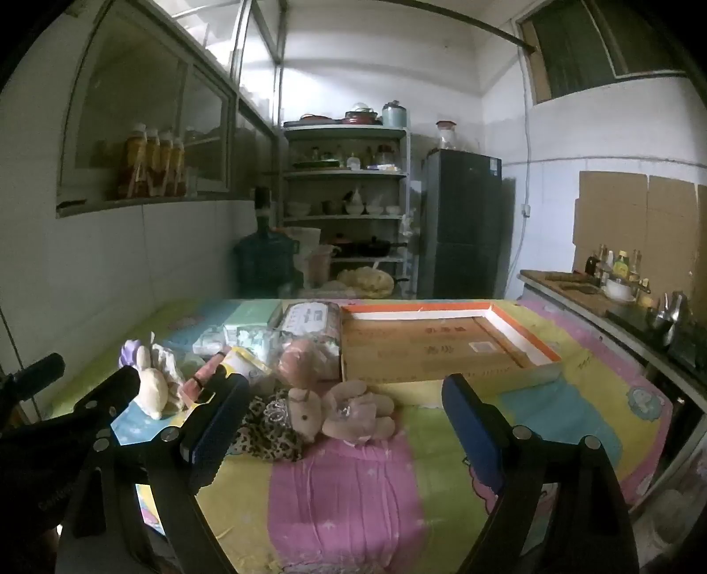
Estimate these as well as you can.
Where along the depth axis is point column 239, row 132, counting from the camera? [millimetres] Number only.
1238

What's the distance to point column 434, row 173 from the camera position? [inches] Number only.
72.5

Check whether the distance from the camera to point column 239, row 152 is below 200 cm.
yes

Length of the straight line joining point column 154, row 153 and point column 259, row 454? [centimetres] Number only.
67.9

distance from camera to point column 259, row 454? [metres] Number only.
0.207

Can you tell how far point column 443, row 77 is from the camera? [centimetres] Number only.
190.4

